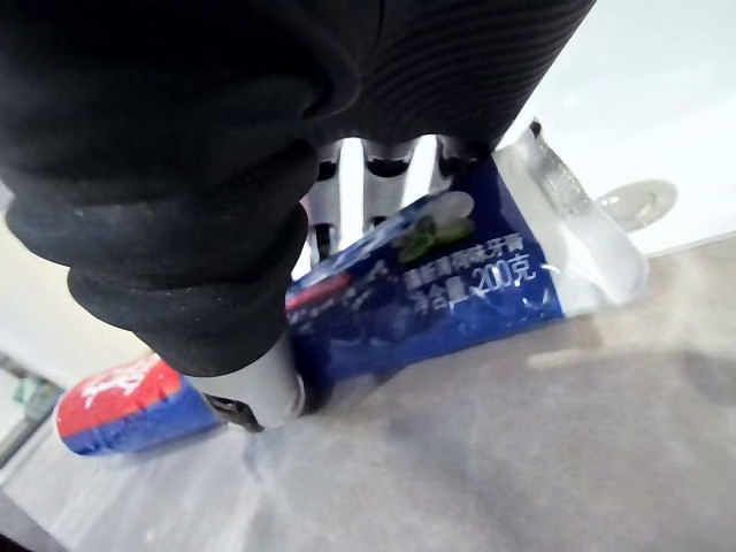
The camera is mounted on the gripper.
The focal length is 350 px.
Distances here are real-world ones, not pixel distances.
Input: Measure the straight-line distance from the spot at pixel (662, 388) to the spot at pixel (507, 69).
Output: 6.4 centimeters
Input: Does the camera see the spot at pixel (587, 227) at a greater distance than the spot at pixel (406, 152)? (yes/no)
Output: no
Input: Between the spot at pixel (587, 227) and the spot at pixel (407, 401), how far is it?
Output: 6.5 centimeters
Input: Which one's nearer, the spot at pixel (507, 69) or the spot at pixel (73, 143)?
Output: the spot at pixel (73, 143)
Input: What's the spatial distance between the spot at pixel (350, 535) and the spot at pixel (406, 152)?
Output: 10.7 centimeters
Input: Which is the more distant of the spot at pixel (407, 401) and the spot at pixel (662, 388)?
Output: the spot at pixel (407, 401)
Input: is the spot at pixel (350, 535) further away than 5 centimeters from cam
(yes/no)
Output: yes
